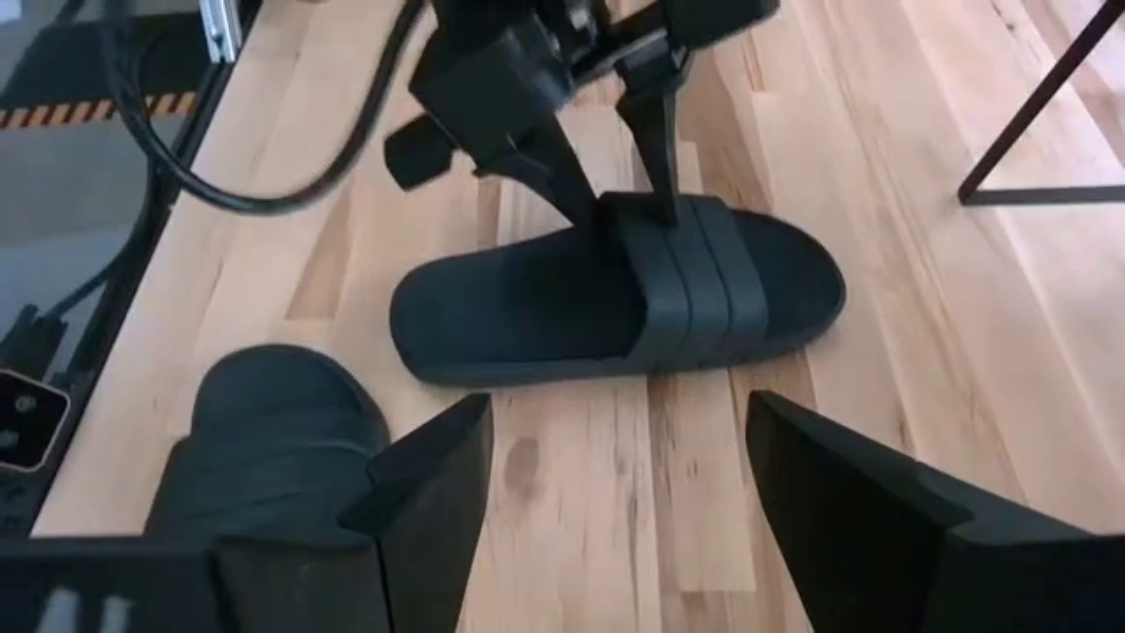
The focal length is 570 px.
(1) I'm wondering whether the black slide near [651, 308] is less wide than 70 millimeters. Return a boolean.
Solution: False
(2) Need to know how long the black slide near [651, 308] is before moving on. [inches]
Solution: 9.4 inches
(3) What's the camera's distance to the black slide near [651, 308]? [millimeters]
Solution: 261 millimeters
